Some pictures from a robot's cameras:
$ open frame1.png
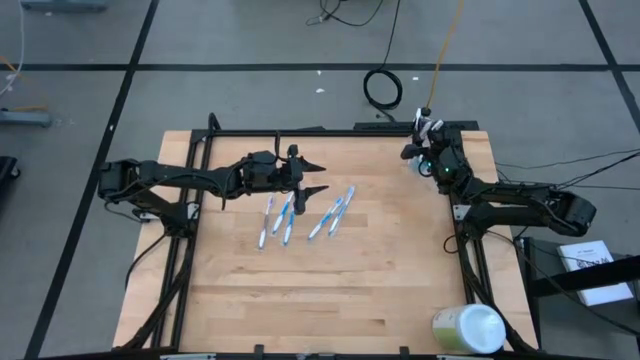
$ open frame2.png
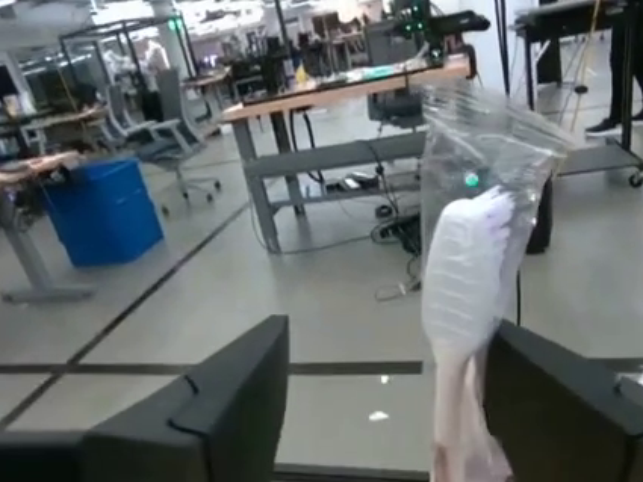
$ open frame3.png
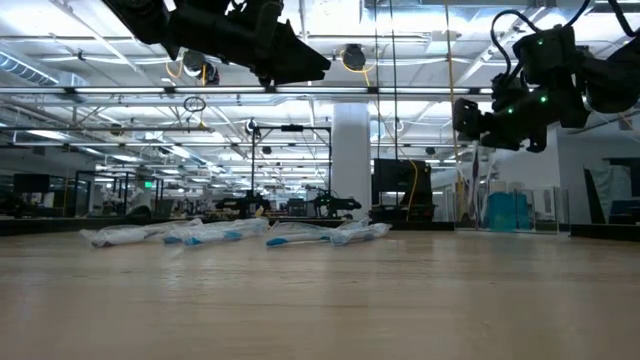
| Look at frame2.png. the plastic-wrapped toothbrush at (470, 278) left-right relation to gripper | right |
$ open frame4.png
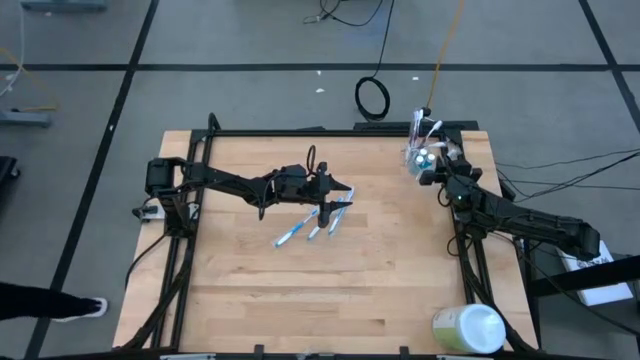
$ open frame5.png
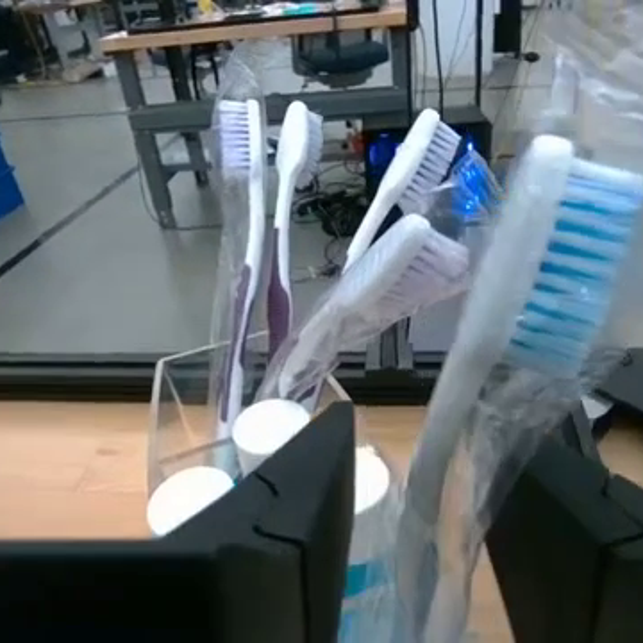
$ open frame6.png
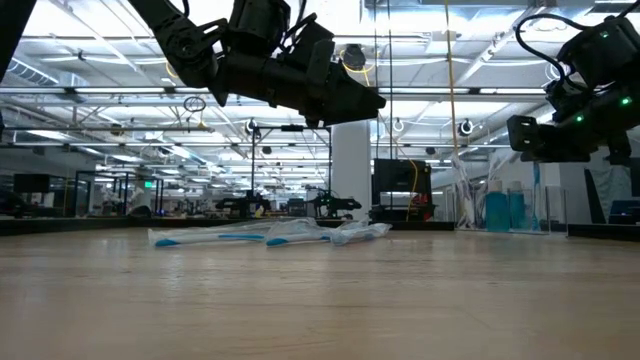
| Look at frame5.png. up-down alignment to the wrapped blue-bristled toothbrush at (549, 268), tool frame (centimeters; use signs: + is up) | 3.7 |
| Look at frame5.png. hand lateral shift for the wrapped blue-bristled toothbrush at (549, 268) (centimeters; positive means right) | 1.4 |
